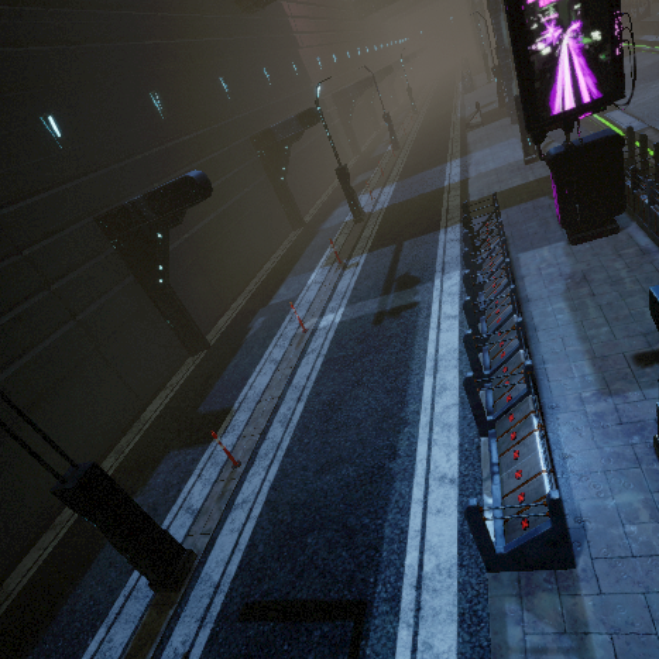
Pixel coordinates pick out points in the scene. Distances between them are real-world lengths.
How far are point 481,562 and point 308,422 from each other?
4.90m

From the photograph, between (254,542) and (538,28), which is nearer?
(254,542)

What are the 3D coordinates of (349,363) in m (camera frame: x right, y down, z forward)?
(0.51, 0.87, 10.88)

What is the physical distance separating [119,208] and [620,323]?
12.7 meters

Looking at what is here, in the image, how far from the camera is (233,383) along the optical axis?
12.6m

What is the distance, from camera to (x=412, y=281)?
1344cm

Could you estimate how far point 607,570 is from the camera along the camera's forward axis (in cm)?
456

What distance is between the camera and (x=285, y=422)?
982 centimetres

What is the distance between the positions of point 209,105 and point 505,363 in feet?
63.1

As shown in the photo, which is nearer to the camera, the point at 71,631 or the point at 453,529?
the point at 453,529

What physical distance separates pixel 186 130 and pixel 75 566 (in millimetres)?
16491

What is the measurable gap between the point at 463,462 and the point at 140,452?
27.3ft

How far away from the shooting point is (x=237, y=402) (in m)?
11.5

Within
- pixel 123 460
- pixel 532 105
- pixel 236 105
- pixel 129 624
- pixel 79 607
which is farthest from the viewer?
pixel 236 105

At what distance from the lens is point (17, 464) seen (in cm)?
1018

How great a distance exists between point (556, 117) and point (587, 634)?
10021 millimetres

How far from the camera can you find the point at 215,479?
918 cm

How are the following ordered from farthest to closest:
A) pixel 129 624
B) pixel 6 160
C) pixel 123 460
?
pixel 6 160, pixel 123 460, pixel 129 624

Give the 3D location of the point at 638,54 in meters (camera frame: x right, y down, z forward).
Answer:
(22.87, -20.03, 34.16)

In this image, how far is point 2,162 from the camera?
12.0 metres

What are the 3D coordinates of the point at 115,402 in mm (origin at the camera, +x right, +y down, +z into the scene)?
(-5904, 2112, 12820)

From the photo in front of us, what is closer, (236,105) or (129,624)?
(129,624)

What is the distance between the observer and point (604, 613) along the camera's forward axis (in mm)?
4230
